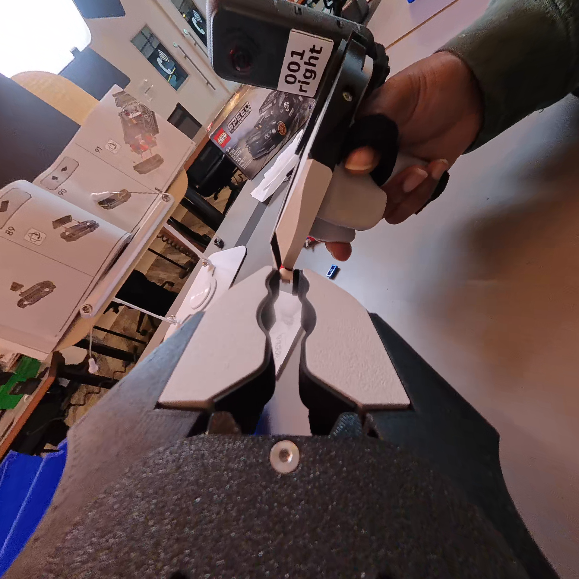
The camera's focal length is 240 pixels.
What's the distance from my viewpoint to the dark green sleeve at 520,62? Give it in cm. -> The dark green sleeve at 520,62 sits about 14.6 centimeters away.
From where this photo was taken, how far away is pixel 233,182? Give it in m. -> Pixel 233,182 sits about 2.441 meters away.
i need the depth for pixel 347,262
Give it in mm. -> That's 285 millimeters.
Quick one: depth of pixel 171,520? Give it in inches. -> Approximately 1.6 inches.
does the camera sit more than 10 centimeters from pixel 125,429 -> no
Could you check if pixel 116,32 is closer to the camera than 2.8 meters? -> no
